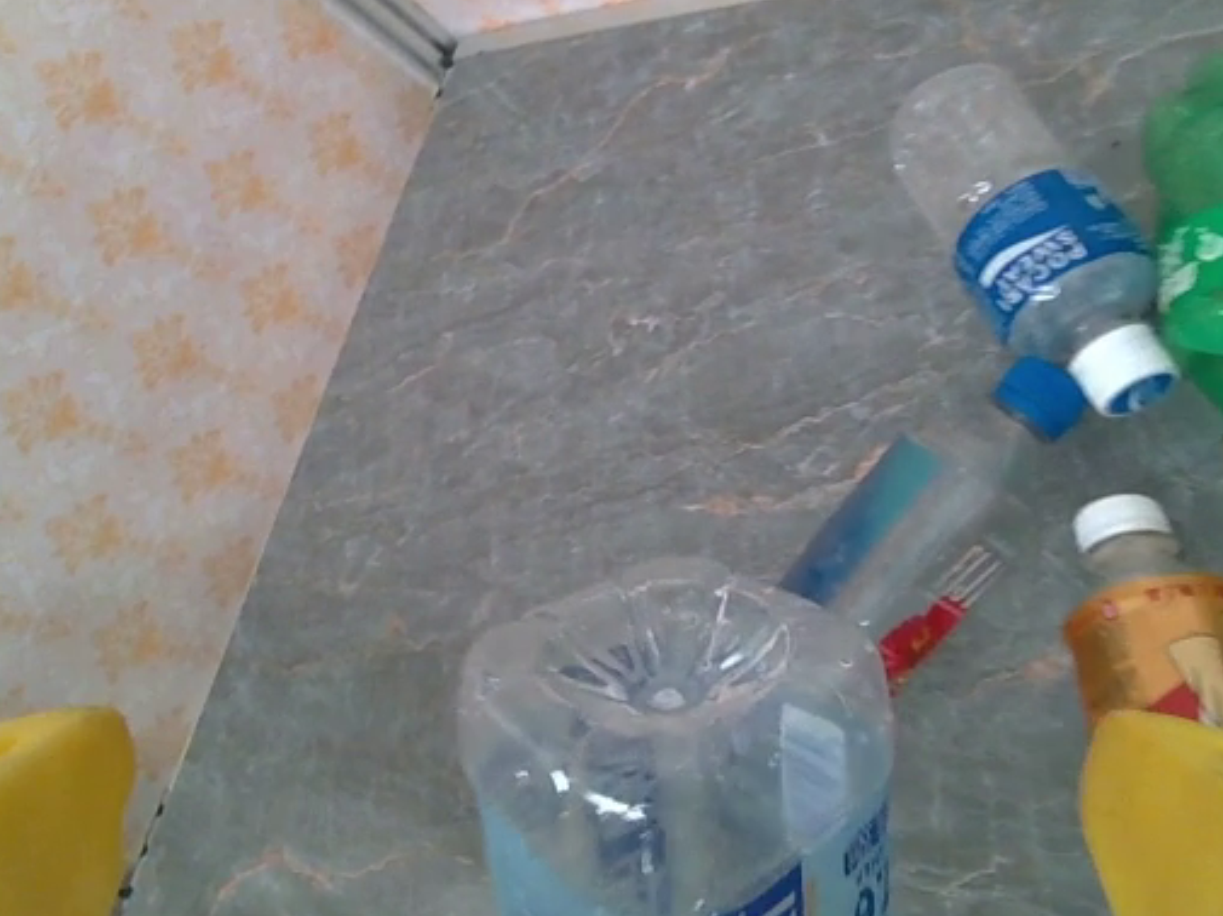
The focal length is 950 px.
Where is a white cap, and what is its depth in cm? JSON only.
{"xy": [1122, 369], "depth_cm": 33.7}
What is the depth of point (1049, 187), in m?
0.360
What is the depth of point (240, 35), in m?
0.719
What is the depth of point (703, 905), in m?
0.132
